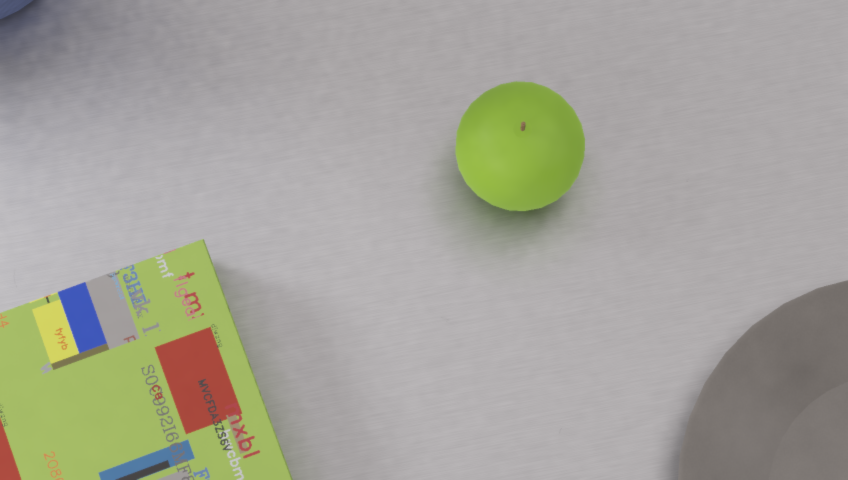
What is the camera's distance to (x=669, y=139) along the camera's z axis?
4.706 ft

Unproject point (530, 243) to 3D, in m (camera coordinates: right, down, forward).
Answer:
(0.061, 0.002, 1.419)

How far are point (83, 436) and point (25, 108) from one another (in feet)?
0.69

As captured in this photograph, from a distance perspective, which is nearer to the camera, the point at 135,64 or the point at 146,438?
the point at 146,438

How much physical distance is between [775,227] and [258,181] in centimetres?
29.7

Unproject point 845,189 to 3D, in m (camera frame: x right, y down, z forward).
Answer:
(0.242, -0.029, 1.427)

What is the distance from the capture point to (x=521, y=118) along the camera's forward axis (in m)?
1.37

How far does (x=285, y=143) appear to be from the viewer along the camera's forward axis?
1.43 m

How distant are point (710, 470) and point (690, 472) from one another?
13 millimetres

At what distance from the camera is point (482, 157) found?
1.37 metres

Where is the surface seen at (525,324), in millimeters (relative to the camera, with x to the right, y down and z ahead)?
(57, 48, 1407)

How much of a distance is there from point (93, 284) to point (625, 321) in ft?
0.98

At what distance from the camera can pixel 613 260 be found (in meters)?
1.42

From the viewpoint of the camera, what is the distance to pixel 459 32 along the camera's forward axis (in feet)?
4.76

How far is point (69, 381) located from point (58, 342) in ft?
0.07

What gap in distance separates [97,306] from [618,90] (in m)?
0.33

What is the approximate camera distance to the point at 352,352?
140.3 centimetres

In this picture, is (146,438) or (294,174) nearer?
(146,438)

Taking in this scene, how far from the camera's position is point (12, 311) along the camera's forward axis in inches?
53.40

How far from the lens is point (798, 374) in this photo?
139.1 cm
